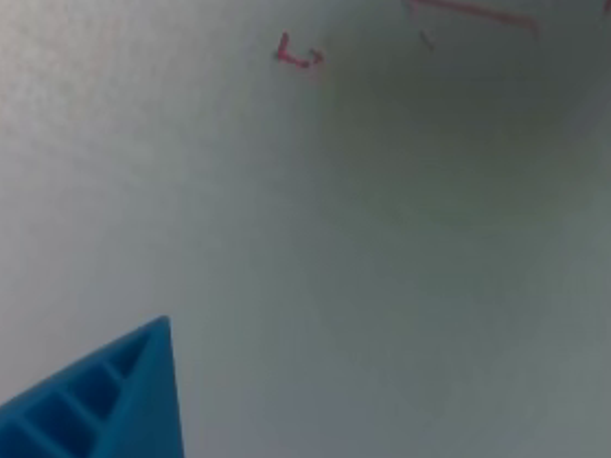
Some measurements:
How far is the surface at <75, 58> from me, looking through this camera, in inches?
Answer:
I'd estimate 13.6 in.
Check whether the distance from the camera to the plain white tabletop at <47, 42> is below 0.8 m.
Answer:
Yes
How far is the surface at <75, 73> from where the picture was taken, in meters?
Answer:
Roughly 0.346 m.
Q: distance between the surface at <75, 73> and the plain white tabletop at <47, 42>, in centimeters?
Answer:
They're about 1.0 cm apart.
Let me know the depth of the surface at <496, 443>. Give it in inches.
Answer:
Maybe 14.8 in.
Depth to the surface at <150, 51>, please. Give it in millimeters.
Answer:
I'd say 342 mm.
